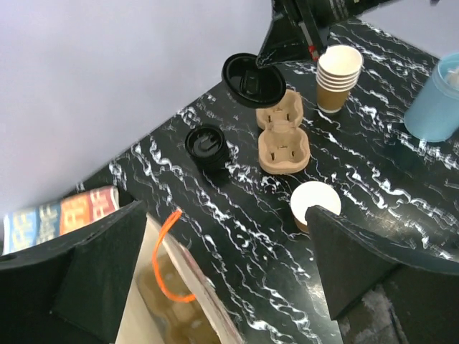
If a depth map placed the brown pulp cup carrier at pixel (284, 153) at the distance where the black lid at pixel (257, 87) really is, would the mapped distance for the brown pulp cup carrier be too low or too high? too low
Sorting items by how far they are from the camera, closest first, does the black lid come after the brown pulp cup carrier? no
